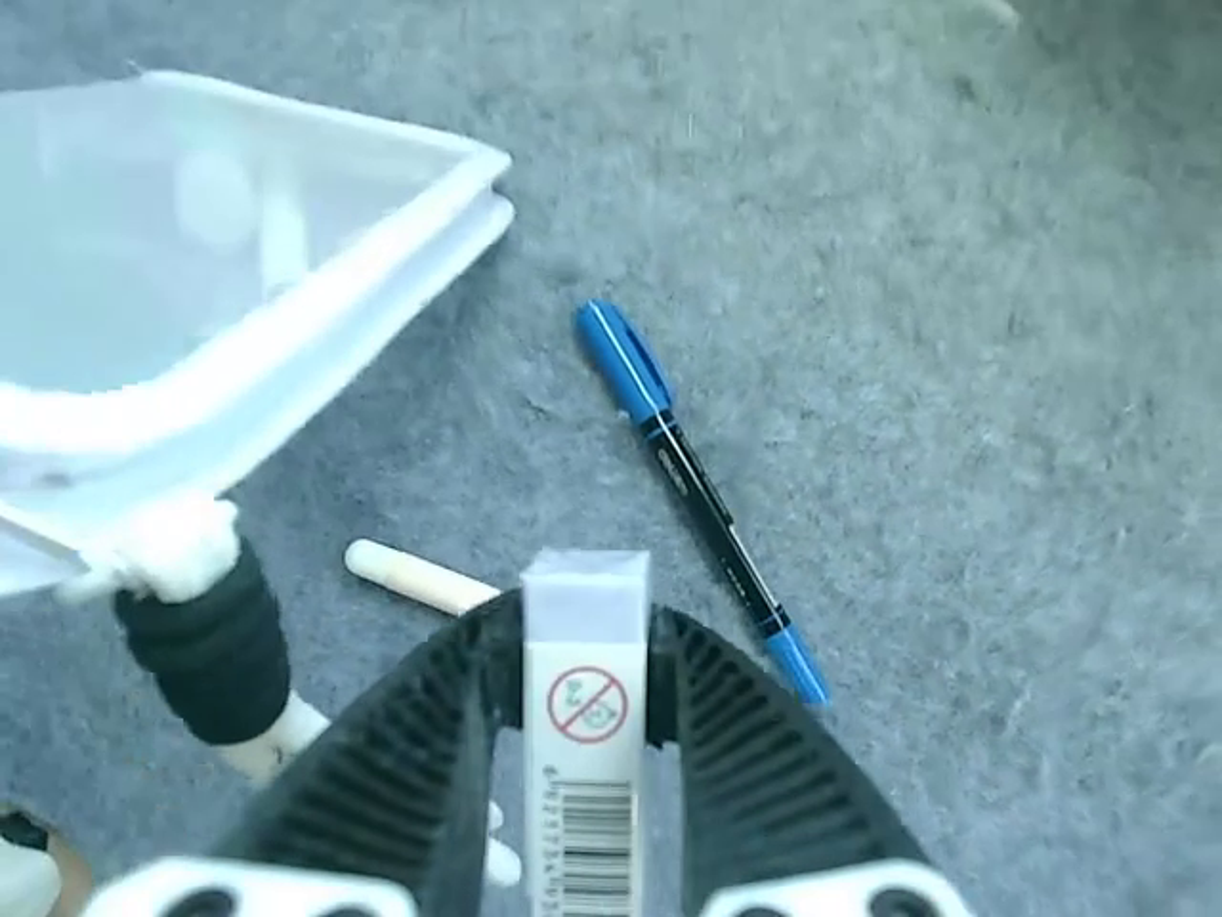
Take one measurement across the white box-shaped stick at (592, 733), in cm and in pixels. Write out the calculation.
Real size ≈ 1.7 cm
Endpoints: (522, 733), (644, 733)
Size in the image = 644 − 522 = 122 px
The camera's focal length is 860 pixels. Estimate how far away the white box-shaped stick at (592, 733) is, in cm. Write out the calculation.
Distance from the camera = focal length × real size / size in the image = 860 × 1.7 / 122 = 12.0 cm
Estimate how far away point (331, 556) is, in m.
0.27
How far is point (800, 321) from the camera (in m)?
0.27
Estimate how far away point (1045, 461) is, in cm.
26.4
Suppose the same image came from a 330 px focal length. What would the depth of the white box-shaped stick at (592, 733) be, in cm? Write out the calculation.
Distance from the camera = focal length × real size / size in the image = 330 × 1.7 / 122 = 4.6 cm
